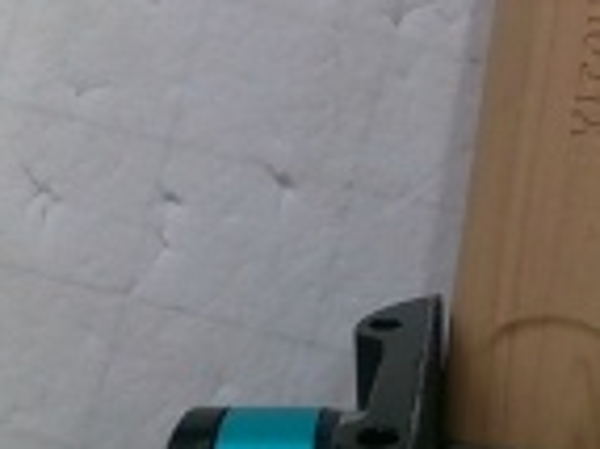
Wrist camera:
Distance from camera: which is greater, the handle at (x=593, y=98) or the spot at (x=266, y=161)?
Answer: The spot at (x=266, y=161)
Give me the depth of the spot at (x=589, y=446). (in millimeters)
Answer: Approximately 75 millimeters
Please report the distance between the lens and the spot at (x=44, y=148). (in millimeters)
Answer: Approximately 123 millimeters
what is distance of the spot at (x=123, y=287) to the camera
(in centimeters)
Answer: Approximately 11.7 centimeters
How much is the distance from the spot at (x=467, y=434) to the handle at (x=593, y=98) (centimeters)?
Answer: Approximately 3.3 centimeters
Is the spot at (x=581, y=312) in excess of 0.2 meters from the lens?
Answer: No
